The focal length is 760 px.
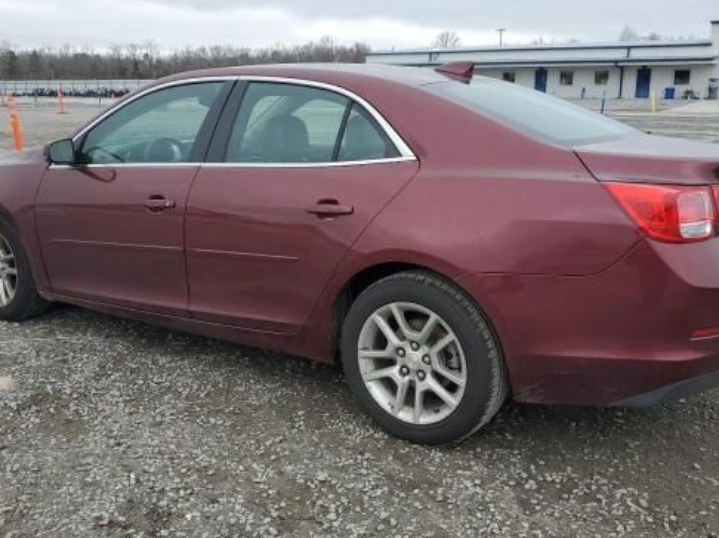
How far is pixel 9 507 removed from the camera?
2902 mm

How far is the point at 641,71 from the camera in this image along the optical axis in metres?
52.2

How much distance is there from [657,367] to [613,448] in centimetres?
68

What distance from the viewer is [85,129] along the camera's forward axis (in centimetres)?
445

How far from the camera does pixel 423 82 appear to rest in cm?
357

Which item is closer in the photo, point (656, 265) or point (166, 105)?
point (656, 265)

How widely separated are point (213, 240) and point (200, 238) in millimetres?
92

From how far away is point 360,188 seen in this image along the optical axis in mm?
3307

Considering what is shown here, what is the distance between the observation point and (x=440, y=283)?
3.14 metres

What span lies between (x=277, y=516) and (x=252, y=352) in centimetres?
168

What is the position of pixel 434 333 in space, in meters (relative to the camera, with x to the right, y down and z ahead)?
(0.32, 0.27, 3.23)

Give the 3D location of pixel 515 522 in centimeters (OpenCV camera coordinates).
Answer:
(58, 94, 282)

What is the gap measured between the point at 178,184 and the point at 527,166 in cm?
183

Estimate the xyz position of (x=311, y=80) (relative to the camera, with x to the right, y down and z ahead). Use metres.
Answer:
(-0.23, -0.92, 3.71)

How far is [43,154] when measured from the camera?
4.58 meters

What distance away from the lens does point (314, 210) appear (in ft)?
11.2

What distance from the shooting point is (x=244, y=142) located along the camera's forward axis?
3.81 metres

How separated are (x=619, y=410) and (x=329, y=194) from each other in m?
1.79

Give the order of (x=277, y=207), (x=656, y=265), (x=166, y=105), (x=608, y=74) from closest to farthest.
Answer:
(x=656, y=265) < (x=277, y=207) < (x=166, y=105) < (x=608, y=74)

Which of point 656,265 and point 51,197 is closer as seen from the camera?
point 656,265

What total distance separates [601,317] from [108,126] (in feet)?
9.72

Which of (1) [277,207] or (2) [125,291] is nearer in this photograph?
(1) [277,207]

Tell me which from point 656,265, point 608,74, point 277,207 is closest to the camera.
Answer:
point 656,265
